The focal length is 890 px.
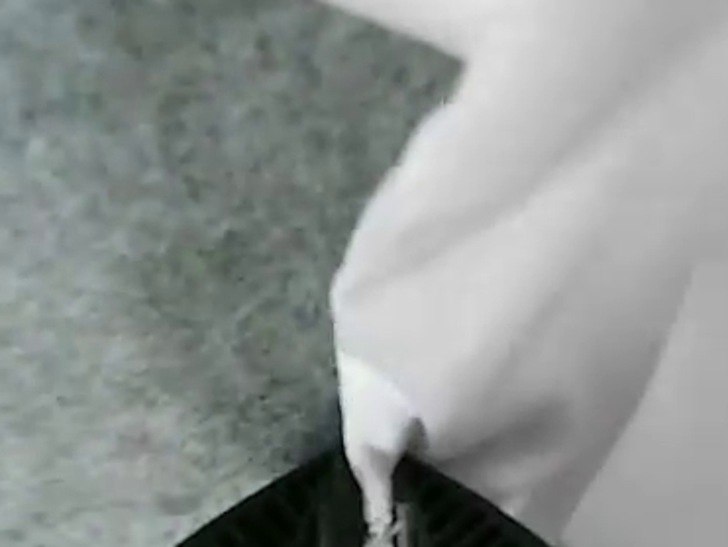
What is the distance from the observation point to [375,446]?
0.123m

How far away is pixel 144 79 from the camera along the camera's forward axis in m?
0.088

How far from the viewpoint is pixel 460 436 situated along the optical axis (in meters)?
0.126

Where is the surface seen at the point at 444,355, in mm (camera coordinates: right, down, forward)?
(11, 11, 118)

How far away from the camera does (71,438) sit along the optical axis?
11.2 centimetres

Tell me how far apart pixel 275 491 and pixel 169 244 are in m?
0.035

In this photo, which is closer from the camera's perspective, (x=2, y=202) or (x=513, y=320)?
(x=2, y=202)

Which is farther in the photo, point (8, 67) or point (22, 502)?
point (22, 502)

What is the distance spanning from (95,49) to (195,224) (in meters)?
0.022

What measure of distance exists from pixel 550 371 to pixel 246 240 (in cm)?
4.6

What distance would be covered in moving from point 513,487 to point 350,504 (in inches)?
1.17

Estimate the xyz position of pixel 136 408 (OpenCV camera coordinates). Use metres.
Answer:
(-0.028, 0.017, 0.111)

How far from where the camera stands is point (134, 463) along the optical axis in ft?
0.379

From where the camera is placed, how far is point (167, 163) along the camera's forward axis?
0.308 feet

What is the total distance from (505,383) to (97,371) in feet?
0.174

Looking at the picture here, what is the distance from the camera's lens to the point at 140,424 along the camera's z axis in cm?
11.3

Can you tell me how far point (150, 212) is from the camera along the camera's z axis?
9.6cm

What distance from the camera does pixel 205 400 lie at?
0.114 meters

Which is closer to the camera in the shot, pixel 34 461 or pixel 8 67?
pixel 8 67

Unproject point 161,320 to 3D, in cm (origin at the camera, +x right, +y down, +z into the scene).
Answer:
(-2.4, 0.6, 10.5)
